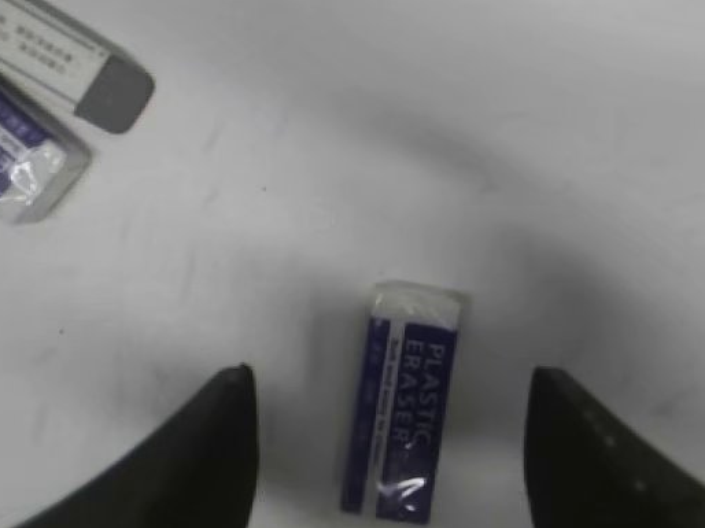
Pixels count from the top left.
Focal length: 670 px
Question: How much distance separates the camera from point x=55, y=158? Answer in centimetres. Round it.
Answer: 14 centimeters

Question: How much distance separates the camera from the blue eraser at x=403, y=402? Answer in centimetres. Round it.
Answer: 14 centimeters

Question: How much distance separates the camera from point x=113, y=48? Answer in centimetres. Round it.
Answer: 15 centimeters

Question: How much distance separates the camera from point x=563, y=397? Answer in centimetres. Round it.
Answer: 10 centimeters

